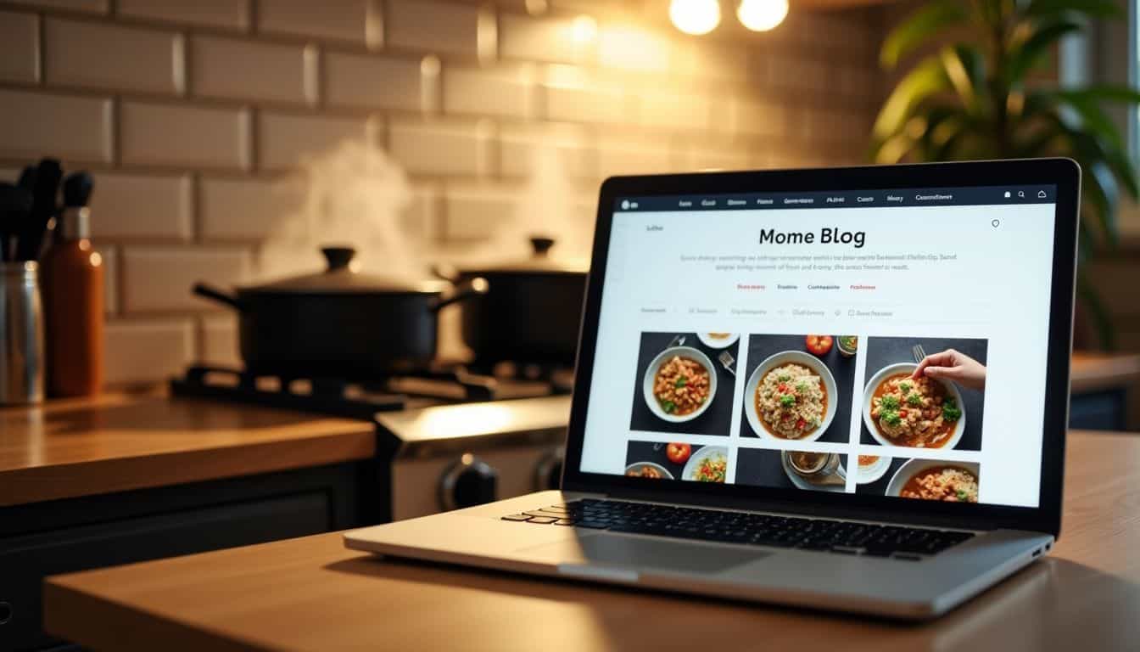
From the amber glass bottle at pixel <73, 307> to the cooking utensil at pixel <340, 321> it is 29 centimetres.
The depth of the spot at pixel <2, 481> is 158 centimetres.
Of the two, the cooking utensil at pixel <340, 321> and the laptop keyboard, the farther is the cooking utensil.
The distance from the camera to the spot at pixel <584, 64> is 273 centimetres.
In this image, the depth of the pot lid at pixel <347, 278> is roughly 201 centimetres.
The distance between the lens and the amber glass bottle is 204 centimetres.
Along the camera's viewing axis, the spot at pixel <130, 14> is 219 centimetres out.
